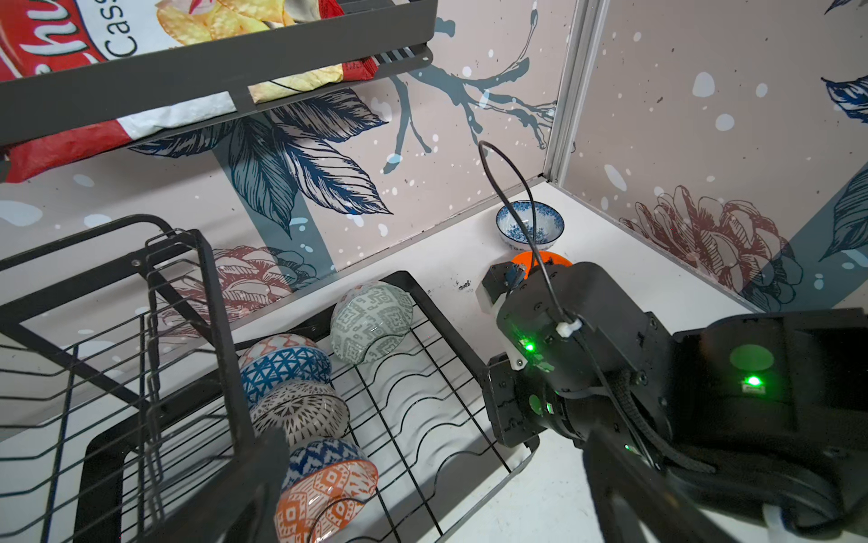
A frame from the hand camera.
Hey, how wide's the grey-green patterned bowl at <372, 317> in cm?
10.8 cm
Of the grey-green patterned bowl at <372, 317> and the red-orange patterned bowl at <348, 479>, which has the smaller depth?
the red-orange patterned bowl
Find the real distance, not the image one, between the grey-green patterned bowl at <372, 317> and the red-orange patterned bowl at <348, 479>. [cm]
17.7 cm
